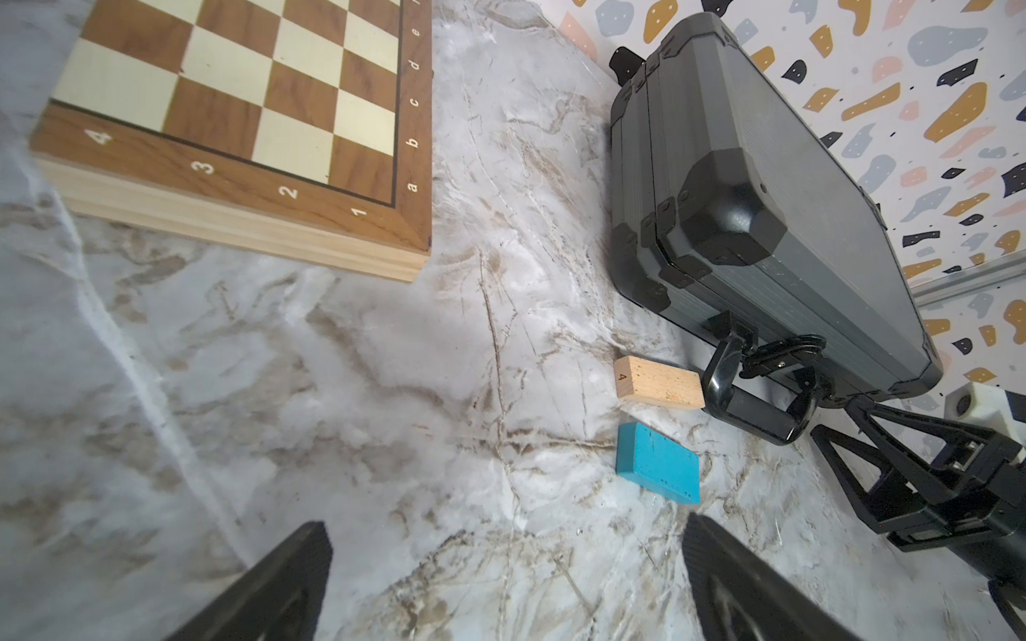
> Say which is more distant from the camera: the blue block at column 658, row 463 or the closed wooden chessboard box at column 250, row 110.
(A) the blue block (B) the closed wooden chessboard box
A
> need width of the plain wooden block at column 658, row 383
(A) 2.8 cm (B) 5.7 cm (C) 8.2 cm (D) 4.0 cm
A
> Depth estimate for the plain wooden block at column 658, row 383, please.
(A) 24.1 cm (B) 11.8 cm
A
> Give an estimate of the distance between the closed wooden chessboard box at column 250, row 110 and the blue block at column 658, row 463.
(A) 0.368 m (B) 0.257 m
B
